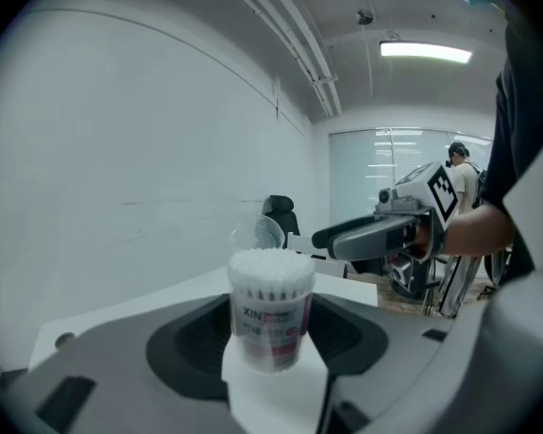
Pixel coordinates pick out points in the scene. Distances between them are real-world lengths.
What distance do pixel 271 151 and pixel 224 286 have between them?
128.5 cm

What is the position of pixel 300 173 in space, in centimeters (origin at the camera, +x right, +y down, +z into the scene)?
(41.8, -63.3, 198.3)

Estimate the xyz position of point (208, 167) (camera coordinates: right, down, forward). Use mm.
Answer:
(-380, -304, 800)

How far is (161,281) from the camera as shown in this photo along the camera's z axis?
572 millimetres

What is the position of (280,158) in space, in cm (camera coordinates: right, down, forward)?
(10.4, -65.3, 151.5)

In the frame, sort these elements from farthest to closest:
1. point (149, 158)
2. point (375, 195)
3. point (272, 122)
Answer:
point (375, 195)
point (272, 122)
point (149, 158)

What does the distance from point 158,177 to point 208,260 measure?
0.549m

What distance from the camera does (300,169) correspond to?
197.8cm

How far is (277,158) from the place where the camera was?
1.446 metres

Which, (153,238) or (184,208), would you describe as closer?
(153,238)

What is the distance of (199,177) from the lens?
0.759 m

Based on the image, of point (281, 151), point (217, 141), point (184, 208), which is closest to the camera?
point (184, 208)

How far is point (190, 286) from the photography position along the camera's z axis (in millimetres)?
425

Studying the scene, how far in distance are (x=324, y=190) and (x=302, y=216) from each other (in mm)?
869

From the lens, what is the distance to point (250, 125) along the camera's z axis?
3.570 ft

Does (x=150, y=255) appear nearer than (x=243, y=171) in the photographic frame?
Yes

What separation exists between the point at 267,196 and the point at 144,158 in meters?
0.998

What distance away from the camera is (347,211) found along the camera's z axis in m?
2.375

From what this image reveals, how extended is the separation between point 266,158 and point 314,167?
61.66 inches

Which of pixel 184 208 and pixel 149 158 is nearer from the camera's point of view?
pixel 149 158

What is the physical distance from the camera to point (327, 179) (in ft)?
8.207

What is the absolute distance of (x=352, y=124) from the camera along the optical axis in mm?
2166

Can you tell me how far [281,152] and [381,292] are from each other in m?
2.211
